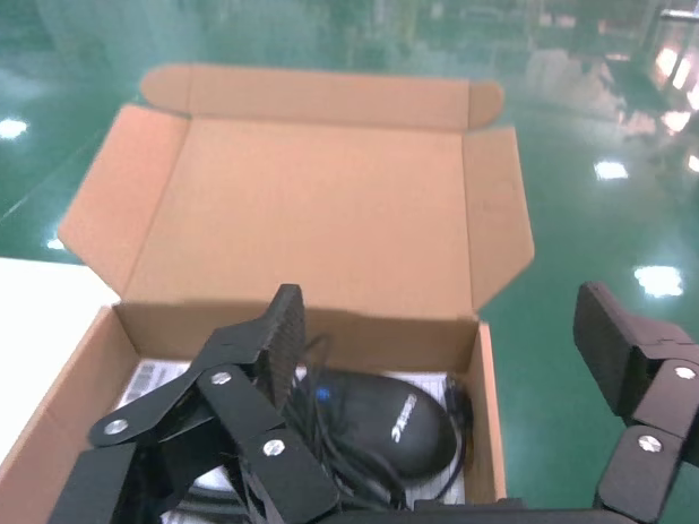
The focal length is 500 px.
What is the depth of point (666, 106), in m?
0.602
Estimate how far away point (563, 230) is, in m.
0.435
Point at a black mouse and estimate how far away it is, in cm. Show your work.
Location: (381, 413)
Edge pixels: (320, 373), (451, 459)
Size in pixels = √((451 − 320)² + (459 − 373)²) = 157 px
Physical size ≈ 9.2 cm
Depth = focal length × physical size / size in pixels = 500 × 9.2 / 157 = 29.3 cm
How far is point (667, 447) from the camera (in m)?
0.082
